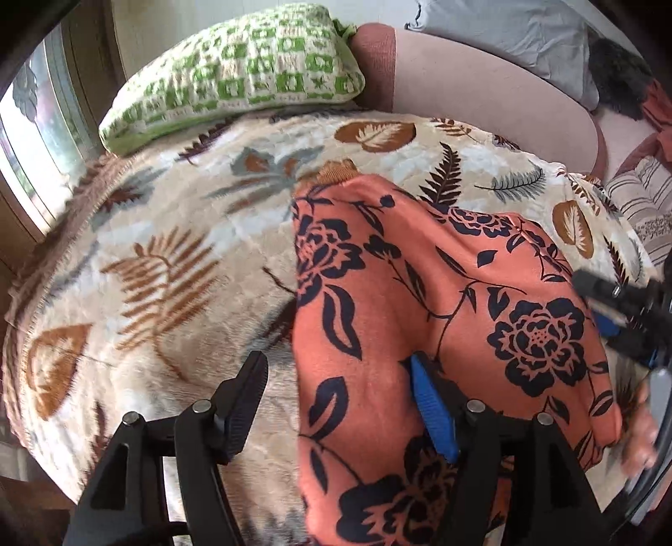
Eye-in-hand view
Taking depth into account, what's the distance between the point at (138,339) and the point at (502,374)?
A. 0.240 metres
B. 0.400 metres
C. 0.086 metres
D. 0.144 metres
A
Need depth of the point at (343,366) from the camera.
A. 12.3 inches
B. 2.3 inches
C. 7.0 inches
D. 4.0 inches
D
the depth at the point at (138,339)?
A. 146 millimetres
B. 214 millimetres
A
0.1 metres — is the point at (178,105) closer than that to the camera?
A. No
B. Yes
A
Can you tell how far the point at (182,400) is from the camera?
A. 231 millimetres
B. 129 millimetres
B
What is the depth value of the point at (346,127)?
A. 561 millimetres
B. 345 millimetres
B
